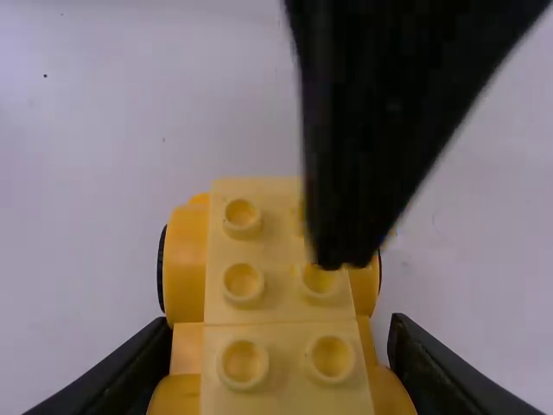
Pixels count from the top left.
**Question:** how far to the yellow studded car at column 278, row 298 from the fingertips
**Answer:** 3.3 cm

